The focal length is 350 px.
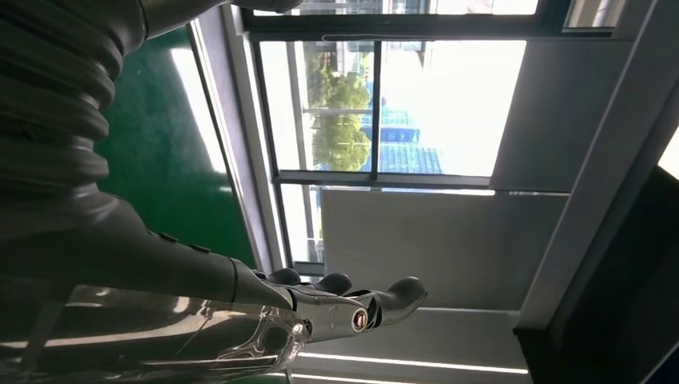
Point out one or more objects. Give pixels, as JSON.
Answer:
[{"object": "windows", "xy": [401, 105]}]

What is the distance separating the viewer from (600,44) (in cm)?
141.0
